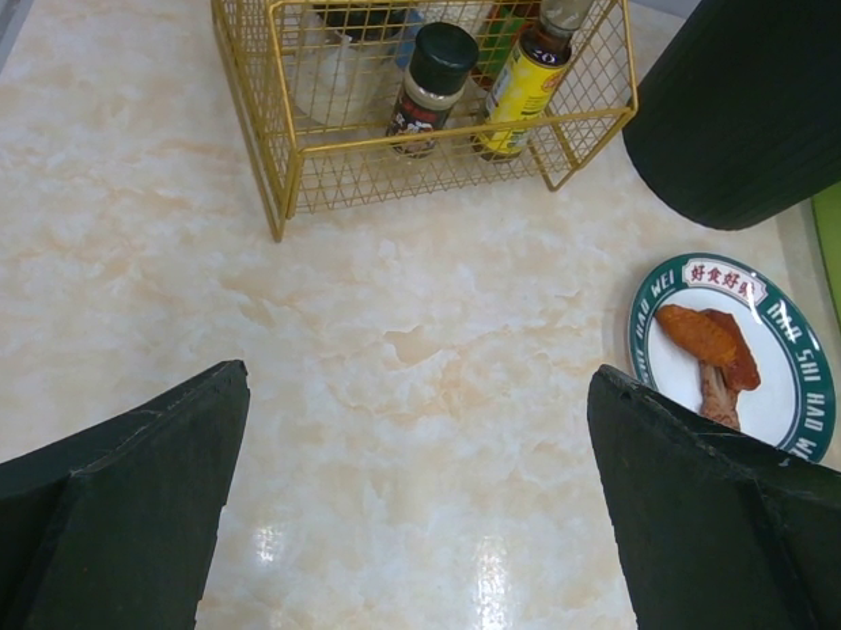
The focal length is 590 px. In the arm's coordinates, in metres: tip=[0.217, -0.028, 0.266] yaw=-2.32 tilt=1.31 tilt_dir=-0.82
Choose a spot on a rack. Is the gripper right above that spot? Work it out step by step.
Rack: at (299, 151)
Spot straight below the gripper: (304, 498)
Error right in the image: about -0.030 m
Error up in the image: about 0.176 m
Image right, in the arm's axes = (cos(yaw), sin(yaw)) = (cos(-2.32), sin(-2.32)) = (-0.681, -0.732)
Image up, in the arm's axes = (-sin(yaw), cos(yaw)) = (0.732, -0.681)
Move = error right * image right + error up * image up = -0.030 * (-0.681, -0.732) + 0.176 * (0.732, -0.681) = (0.149, -0.098) m
Target = tip + move = (0.217, -0.028) + (0.149, -0.098) = (0.366, -0.126) m
Distance to move = sqrt(0.149^2 + (-0.098)^2) = 0.178 m
Lined up (within 0.02 m)? 0.178 >= 0.02, so no
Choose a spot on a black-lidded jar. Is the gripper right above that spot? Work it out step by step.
Black-lidded jar: at (443, 59)
Spot straight below the gripper: (304, 498)
Error right in the image: about 0.049 m
Error up in the image: about 0.241 m
Image right, in the arm's axes = (cos(yaw), sin(yaw)) = (cos(-2.32), sin(-2.32)) = (-0.681, -0.732)
Image up, in the arm's axes = (-sin(yaw), cos(yaw)) = (0.732, -0.681)
Move = error right * image right + error up * image up = 0.049 * (-0.681, -0.732) + 0.241 * (0.732, -0.681) = (0.143, -0.200) m
Target = tip + move = (0.217, -0.028) + (0.143, -0.200) = (0.360, -0.228) m
Distance to move = sqrt(0.143^2 + (-0.200)^2) = 0.246 m
Lined up (within 0.02 m)? 0.246 >= 0.02, so no
